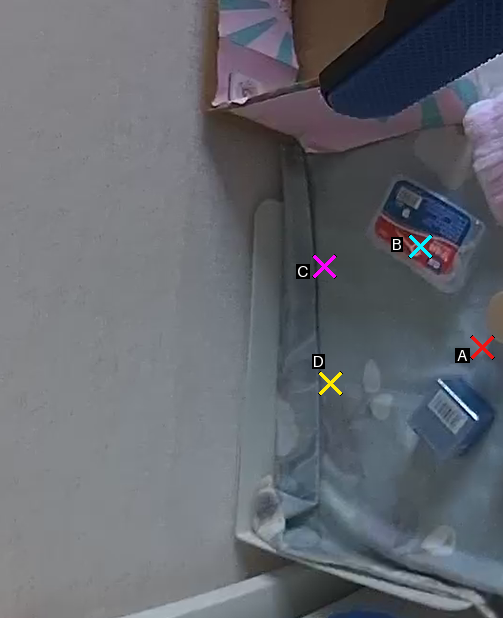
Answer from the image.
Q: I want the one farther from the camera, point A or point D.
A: point D
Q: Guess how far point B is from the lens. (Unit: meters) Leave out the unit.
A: 0.446
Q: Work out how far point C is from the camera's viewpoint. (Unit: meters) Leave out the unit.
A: 0.515
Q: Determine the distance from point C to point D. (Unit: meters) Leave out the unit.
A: 0.103
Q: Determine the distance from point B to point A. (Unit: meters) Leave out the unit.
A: 0.093
